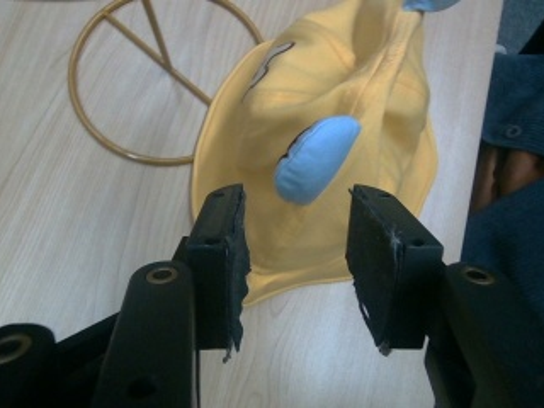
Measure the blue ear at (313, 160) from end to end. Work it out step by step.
True size ≈ 4.2 cm
Endpoints: (284, 199), (346, 116)
Apparent size = √((346 - 284)² + (199 - 116)²) = 104 px
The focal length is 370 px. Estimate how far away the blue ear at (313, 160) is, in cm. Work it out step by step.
Depth = focal length · true size / apparent size = 370 · 4.2 / 104 = 14.9 cm
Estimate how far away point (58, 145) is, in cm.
28.4
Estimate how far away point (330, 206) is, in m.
0.18
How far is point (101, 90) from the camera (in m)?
0.29
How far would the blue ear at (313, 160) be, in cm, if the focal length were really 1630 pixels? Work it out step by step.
Depth = focal length · true size / apparent size = 1630 · 4.2 / 104 = 65.8 cm
